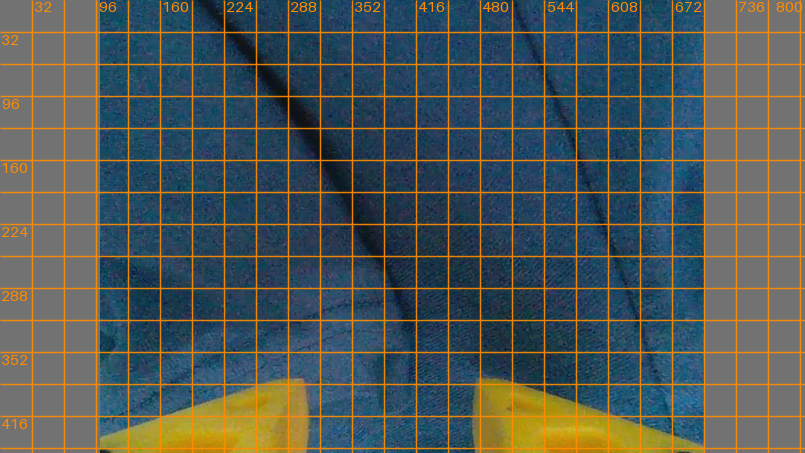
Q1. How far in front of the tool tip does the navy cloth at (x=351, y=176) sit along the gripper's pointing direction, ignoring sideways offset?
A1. 0.016 m more.

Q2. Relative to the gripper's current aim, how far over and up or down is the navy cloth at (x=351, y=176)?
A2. Translate 0.007 m to the left and 0.041 m up.

